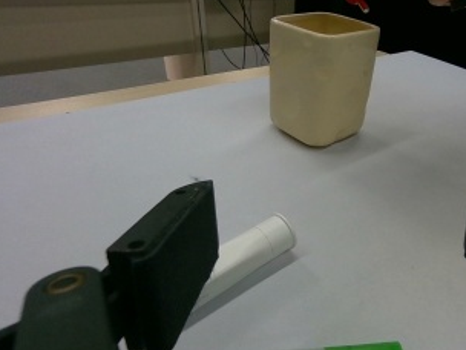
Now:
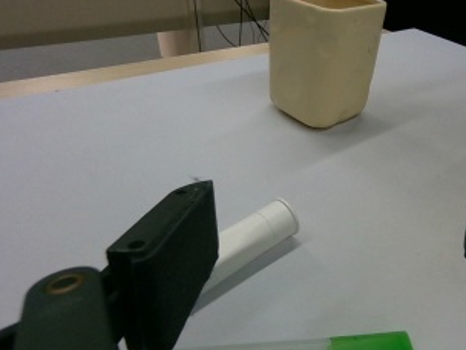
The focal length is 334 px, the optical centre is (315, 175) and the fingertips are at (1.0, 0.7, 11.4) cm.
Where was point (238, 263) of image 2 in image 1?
[236, 276]
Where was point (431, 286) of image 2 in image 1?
[425, 298]
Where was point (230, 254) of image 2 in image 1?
[229, 267]
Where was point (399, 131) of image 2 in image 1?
[395, 149]
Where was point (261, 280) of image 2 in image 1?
[258, 292]
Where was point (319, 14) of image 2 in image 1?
[316, 40]
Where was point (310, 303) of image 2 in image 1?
[306, 314]
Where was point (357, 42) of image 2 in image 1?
[353, 65]
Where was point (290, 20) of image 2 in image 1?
[288, 45]
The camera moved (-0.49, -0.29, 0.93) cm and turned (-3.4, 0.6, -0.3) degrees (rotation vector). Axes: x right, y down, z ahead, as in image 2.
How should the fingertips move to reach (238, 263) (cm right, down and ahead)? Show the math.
Match in image 1: (236, 276)
Lens distortion: small
Corrected for the turn = (236, 276) rotated by (3.4, -0.6, 0.3) degrees = (233, 255)
Disparity in y = 255 - 263 = -8 px, too small to triangulate
Depth by eye ~ 18.8 cm
Right of the camera = (x - centre x) * depth / focal length = (238 - 315) * 18.8 / 334 = -4.3 cm
Down from the camera = (y - centre y) * depth / focal length = (263 - 175) * 18.8 / 334 = 5.0 cm
From the fingertips = (right, down, depth) - fingertips = (-4.3, 5.0, 18.8) - (1.0, 0.7, 11.4) = (-5.3, 4.3, 7.4) cm
Between the fingers? no
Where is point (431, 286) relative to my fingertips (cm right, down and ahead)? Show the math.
Match in image 1: (425, 298)
Lens distortion: small
Corrected for the turn = (425, 298) rotated by (3.4, -0.6, 0.3) degrees = (418, 276)
Disparity in x = 418 - 431 = -13 px
Pixels from centre = 418 - 315 = 103 px
Depth = (focal length * move right - pixels from centre * move ahead) / disparity = (334 * (-0.49) - 103 * 0.93) / (-13) = (-163.66 - 95.79) / (-13) = -259.45 / (-13) = 20.0 cm
Right of the camera = (x - centre x) * depth / focal length = (431 - 315) * 20.0 / 334 = 6.9 cm
Down from the camera = (y - centre y) * depth / focal length = (286 - 175) * 20.0 / 334 = 6.6 cm
From the fingertips = (right, down, depth) - fingertips = (6.9, 6.6, 20.0) - (1.0, 0.7, 11.4) = (5.9, 5.9, 8.6) cm
Between the fingers? no
